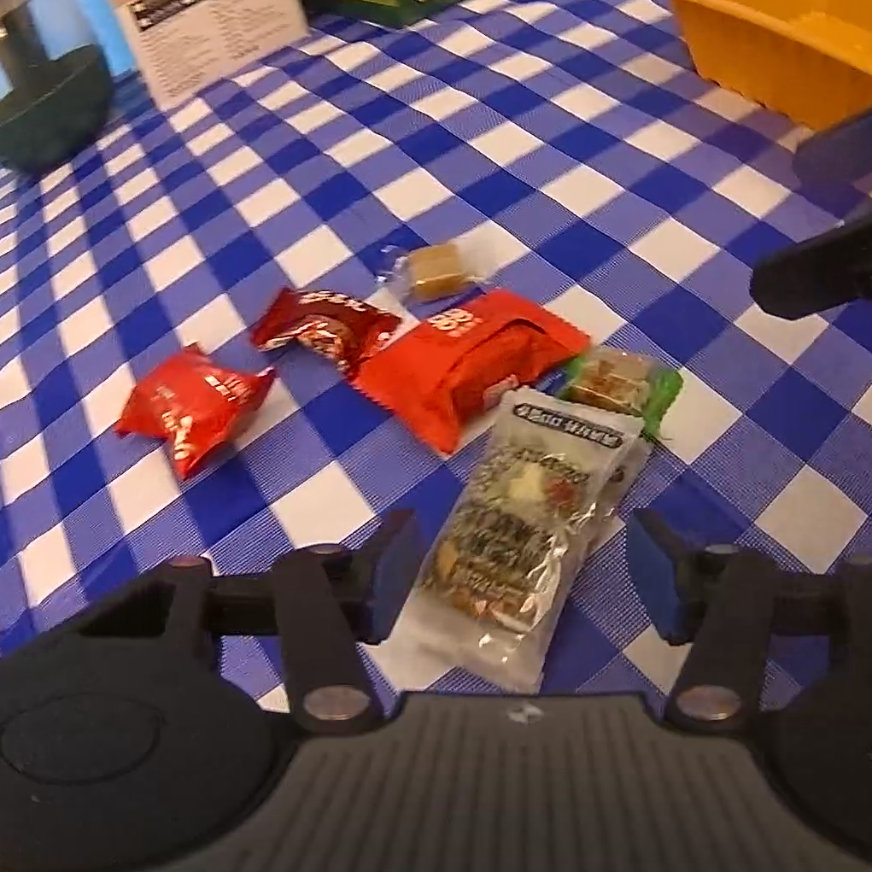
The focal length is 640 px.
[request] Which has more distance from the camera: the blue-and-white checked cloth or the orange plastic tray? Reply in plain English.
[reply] In terms of distance to the camera, between the orange plastic tray and the blue-and-white checked cloth the larger belongs to the orange plastic tray.
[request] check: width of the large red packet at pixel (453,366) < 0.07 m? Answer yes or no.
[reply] Yes.
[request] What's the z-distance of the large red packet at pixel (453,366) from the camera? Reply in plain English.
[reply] The depth of the large red packet at pixel (453,366) is 0.197 m.
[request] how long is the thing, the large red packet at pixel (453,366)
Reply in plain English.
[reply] The real-world length of the large red packet at pixel (453,366) comes to approximately 0.063 m.
